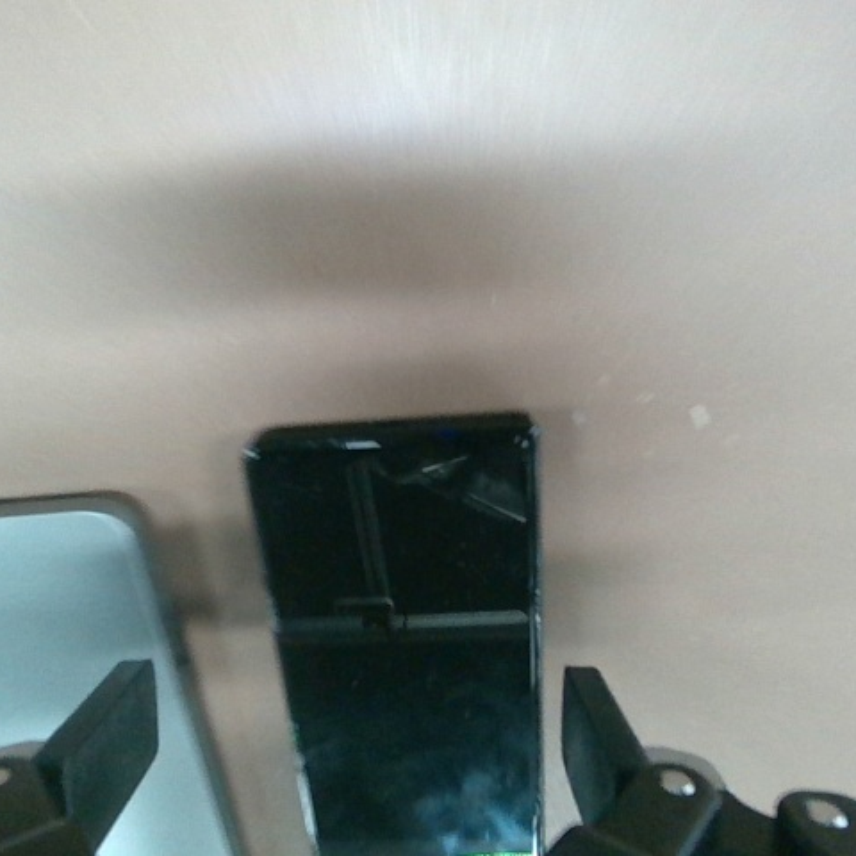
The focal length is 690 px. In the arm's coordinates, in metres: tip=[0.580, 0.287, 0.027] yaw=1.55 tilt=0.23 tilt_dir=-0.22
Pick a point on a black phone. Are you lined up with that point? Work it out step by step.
Black phone: pixel (400, 626)
Going straight down, the gripper lands at: (374, 634)
Offset right in the picture ≈ 0.007 m
Offset up in the picture ≈ 0.003 m
Picture right, in the arm's axes = (cos(yaw), sin(yaw)) = (cos(1.55), sin(1.55)) = (0.021, 1.000)
Picture up, in the arm's axes = (-sin(yaw), cos(yaw)) = (-1.000, 0.021)
Move = offset right × picture right + offset up × picture up = 0.007 × (0.021, 1.000) + 0.003 × (-1.000, 0.021) = (-0.003, 0.007) m
New position = tip + move = (0.580, 0.287) + (-0.003, 0.007) = (0.577, 0.294) m
Distance to move = √((-0.003)² + 0.007²) = 0.008 m
Lined up (within 0.02 m)? 0.008 < 0.02, so yes
